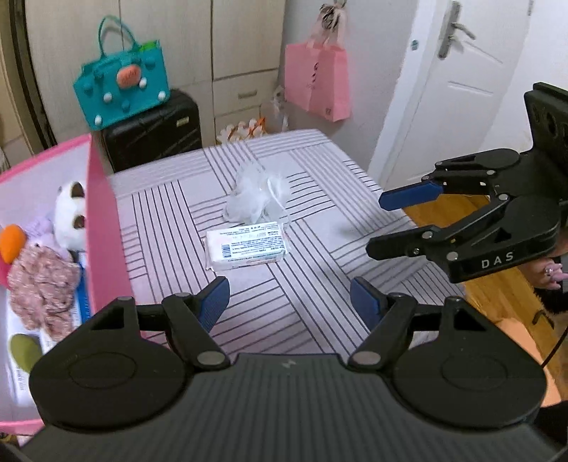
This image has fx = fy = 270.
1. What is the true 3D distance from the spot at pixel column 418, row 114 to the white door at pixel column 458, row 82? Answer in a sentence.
The distance of the spot at pixel column 418, row 114 from the white door at pixel column 458, row 82 is about 25.5 centimeters.
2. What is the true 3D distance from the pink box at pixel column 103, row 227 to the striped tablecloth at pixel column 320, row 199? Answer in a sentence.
The distance of the pink box at pixel column 103, row 227 from the striped tablecloth at pixel column 320, row 199 is about 27.0 centimeters.
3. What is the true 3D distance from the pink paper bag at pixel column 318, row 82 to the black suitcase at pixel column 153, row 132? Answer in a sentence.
The distance of the pink paper bag at pixel column 318, row 82 from the black suitcase at pixel column 153, row 132 is about 59.9 centimeters.
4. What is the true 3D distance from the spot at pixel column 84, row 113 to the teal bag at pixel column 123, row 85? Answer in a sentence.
The distance of the spot at pixel column 84, row 113 from the teal bag at pixel column 123, row 85 is about 15.3 centimeters.
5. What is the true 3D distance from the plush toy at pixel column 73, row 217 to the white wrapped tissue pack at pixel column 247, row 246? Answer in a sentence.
The distance of the plush toy at pixel column 73, row 217 from the white wrapped tissue pack at pixel column 247, row 246 is about 20.1 centimeters.
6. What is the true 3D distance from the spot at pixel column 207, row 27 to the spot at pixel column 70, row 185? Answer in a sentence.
The distance of the spot at pixel column 207, row 27 from the spot at pixel column 70, row 185 is about 90.8 centimeters.
